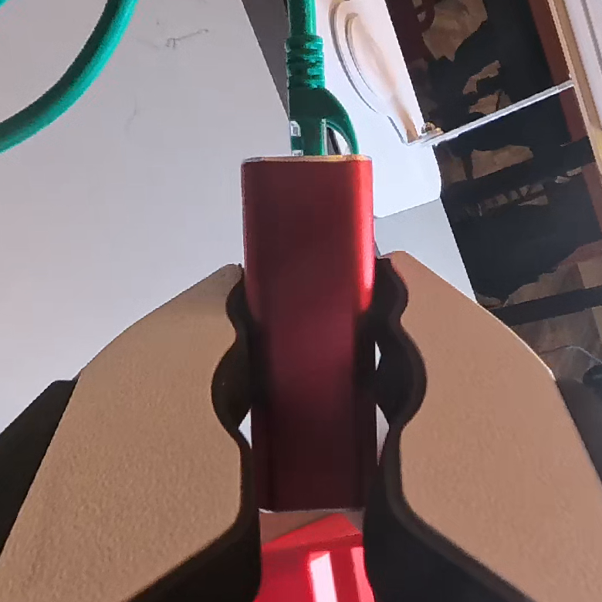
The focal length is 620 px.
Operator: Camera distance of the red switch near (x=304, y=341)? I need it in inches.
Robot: 4.3
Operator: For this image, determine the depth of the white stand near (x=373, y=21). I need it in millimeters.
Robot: 492
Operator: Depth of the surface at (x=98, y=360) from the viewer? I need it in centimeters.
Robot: 9.9
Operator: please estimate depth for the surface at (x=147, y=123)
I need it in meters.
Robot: 0.273
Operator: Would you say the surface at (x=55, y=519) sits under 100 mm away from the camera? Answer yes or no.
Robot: Yes.
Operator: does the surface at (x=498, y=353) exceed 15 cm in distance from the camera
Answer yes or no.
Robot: No.
